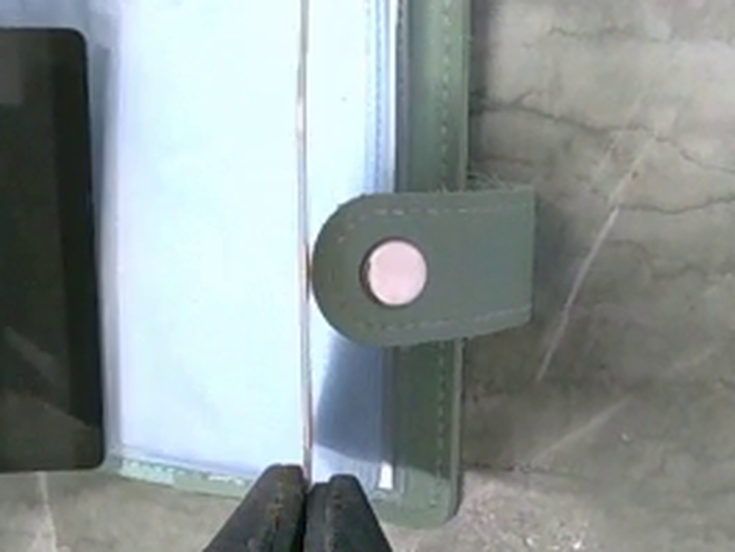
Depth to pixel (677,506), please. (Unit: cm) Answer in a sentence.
The range from the camera to pixel (677,506) is 17.7 centimeters.

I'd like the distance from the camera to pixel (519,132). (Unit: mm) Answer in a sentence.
Pixel (519,132) lies at roughly 185 millimeters from the camera.

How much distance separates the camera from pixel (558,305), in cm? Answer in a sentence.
The depth of pixel (558,305) is 18.4 centimeters.

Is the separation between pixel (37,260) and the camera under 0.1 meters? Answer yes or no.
no

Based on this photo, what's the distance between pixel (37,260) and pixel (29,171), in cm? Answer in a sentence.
In the real scene, pixel (37,260) and pixel (29,171) are separated by 1.7 centimeters, point to point.

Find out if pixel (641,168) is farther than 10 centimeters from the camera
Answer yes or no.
yes

